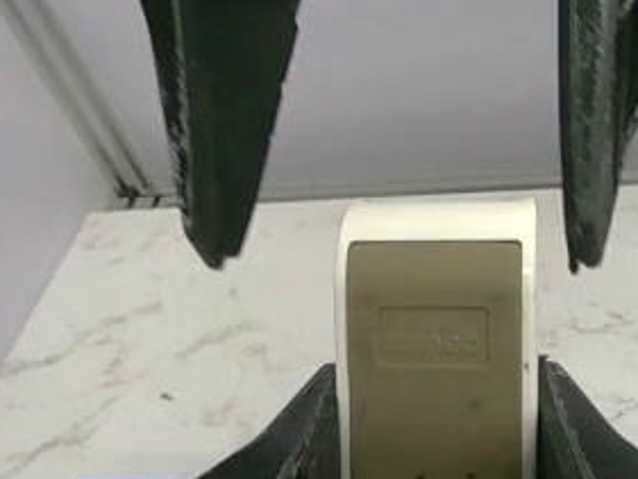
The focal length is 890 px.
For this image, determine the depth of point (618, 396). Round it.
24 inches.
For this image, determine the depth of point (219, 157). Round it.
7 inches.
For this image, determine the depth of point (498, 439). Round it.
5 inches.
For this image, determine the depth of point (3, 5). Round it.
33 inches.
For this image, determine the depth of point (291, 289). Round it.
31 inches.
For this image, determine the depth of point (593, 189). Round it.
5 inches.
